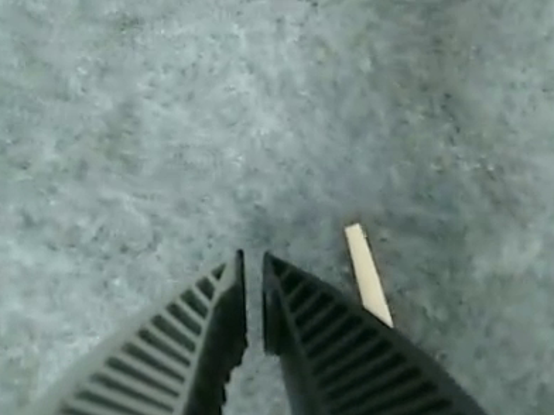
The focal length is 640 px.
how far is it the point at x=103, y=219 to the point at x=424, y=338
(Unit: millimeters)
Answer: Straight line: 92 mm.
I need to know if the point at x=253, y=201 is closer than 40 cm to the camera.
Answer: yes
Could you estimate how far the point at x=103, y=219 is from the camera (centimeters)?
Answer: Estimated at 18 cm.
